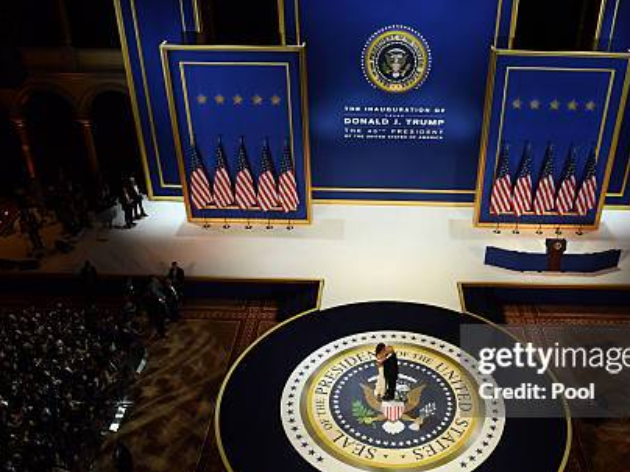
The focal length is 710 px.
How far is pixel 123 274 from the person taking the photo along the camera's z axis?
1538cm

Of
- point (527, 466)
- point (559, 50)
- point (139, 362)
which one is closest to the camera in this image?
point (527, 466)

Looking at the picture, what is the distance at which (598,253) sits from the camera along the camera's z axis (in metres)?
14.8

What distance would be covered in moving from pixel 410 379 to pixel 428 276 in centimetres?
394

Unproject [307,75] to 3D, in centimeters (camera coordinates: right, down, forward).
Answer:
(-15, -369, 1659)

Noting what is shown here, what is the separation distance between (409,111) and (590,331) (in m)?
6.57

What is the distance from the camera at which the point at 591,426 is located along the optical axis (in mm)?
11537

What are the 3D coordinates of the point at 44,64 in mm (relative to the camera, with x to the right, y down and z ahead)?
(-6514, -4138, 17994)

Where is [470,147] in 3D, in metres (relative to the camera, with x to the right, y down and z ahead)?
(3.75, -2.15, 16.99)

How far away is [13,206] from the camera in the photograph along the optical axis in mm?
19090

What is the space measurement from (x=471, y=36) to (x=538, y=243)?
195 inches

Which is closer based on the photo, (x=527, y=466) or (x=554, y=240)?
(x=527, y=466)

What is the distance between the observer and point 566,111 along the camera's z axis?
616 inches

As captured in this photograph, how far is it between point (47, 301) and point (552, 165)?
37.9ft

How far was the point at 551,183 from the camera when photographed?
16177 mm

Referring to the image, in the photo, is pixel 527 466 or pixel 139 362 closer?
pixel 527 466

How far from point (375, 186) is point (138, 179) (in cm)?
641

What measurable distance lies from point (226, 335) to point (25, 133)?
863 centimetres

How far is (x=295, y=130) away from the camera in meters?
16.3

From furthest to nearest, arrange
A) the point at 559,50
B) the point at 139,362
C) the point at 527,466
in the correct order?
the point at 559,50 → the point at 139,362 → the point at 527,466

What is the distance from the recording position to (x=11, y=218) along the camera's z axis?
18137 mm

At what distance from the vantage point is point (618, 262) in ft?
49.3

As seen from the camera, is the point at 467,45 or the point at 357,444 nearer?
the point at 357,444
